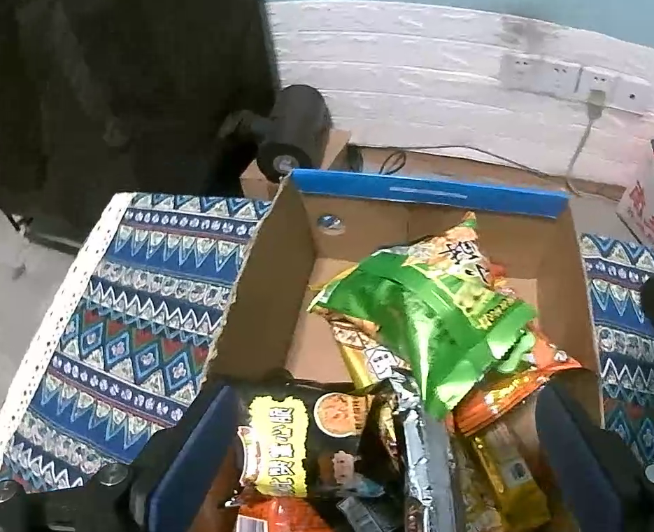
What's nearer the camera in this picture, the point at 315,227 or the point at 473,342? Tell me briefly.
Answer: The point at 473,342 is nearer the lens.
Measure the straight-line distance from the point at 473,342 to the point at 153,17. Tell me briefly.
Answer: The distance is about 62.0 centimetres.
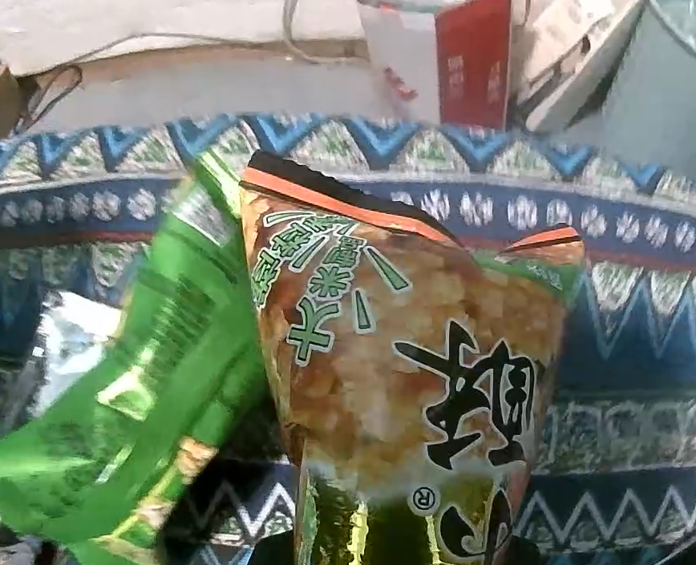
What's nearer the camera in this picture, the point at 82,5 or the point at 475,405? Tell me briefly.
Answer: The point at 475,405 is nearer the lens.
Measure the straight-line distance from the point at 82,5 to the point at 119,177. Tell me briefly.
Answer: The distance is about 73.6 centimetres.
